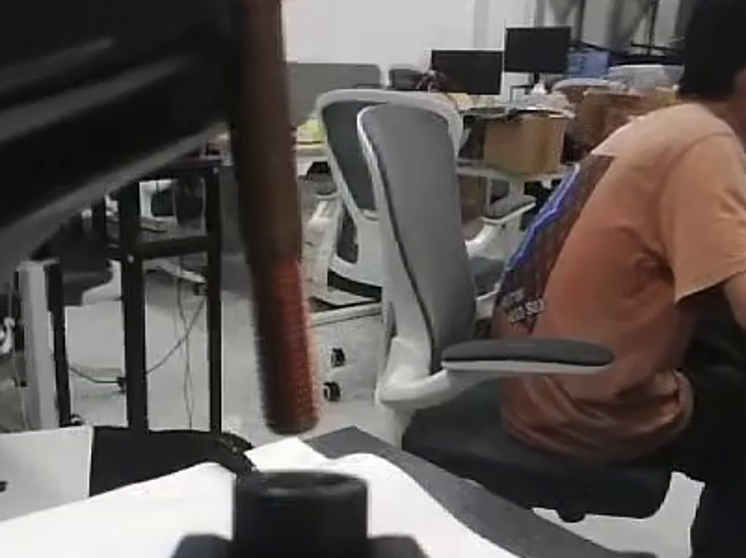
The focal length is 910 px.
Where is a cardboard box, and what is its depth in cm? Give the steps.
Position in the image: (523, 144)
Edges: (482, 144), (562, 144)
Apparent size = 562 − 482 = 80 px
Actual size ≈ 28.8 cm
Depth = focal length × actual size ÷ apparent size = 910 × 28.8 ÷ 80 = 327.6 cm
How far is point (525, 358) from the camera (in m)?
1.350
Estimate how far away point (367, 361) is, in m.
3.225
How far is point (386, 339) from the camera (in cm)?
168.7
